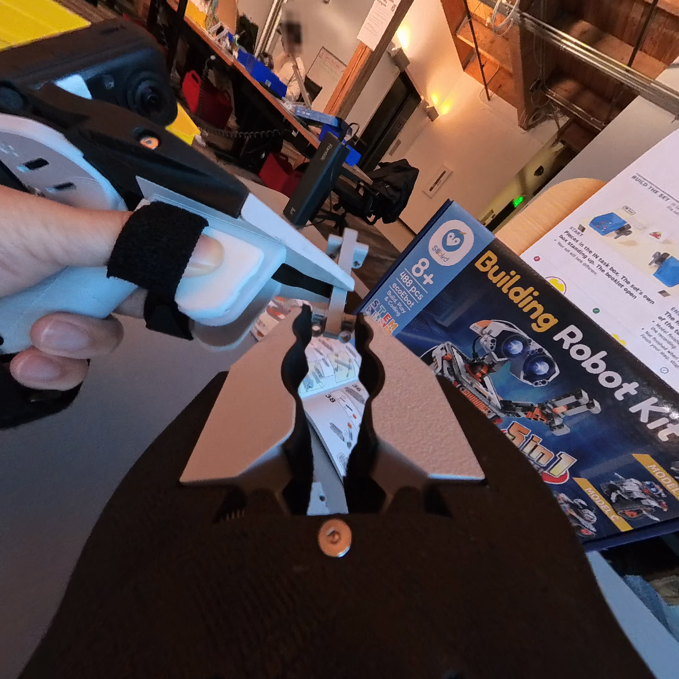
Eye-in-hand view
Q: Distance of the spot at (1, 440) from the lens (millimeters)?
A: around 150 millimeters
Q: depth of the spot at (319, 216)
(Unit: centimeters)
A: around 299.5 centimeters
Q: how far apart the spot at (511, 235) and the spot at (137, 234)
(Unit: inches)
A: around 15.8 inches
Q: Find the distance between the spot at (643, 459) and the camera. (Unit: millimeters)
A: around 219 millimeters
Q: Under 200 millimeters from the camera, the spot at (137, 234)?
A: yes
